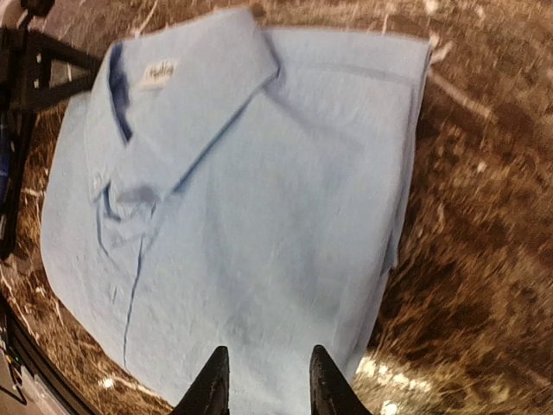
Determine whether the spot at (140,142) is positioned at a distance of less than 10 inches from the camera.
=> Yes
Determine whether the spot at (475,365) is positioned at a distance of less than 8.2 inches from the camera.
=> Yes
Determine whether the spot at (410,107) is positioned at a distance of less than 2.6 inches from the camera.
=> No
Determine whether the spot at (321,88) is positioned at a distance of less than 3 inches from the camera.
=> No
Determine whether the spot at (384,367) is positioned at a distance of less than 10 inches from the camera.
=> Yes
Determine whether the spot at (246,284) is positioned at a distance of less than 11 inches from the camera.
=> Yes
